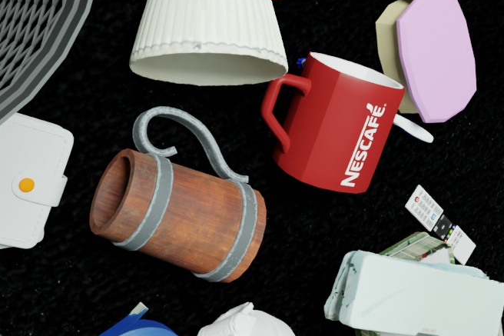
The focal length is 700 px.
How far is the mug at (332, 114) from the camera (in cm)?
59.8
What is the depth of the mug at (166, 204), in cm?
54.8
